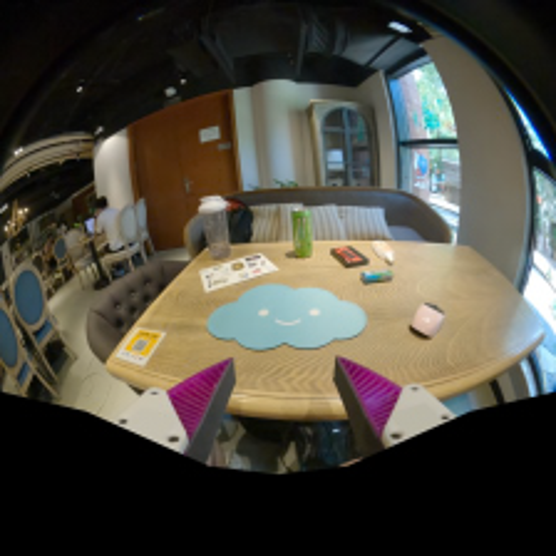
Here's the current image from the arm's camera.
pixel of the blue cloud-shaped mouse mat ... x=286, y=313
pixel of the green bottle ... x=301, y=232
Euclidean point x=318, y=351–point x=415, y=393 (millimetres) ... 267
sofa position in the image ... x=304, y=197
